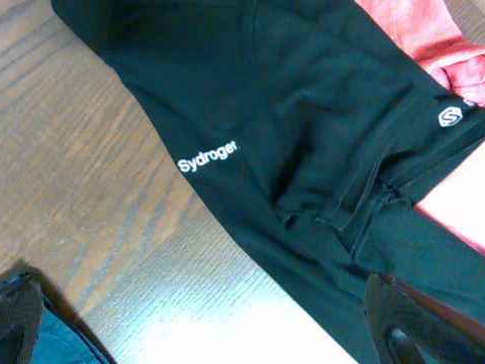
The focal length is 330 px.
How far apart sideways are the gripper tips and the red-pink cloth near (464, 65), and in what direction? For the red-pink cloth near (464, 65): 23.4 cm right.
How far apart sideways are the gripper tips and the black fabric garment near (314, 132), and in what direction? For the black fabric garment near (314, 132): 10.1 cm right.
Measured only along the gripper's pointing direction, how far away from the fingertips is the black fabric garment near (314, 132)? The black fabric garment near (314, 132): 21.2 cm.
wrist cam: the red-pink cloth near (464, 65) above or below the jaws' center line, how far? Shift 4.5 cm up to line up.
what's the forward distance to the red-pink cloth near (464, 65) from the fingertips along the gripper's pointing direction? Close to 23.6 cm.
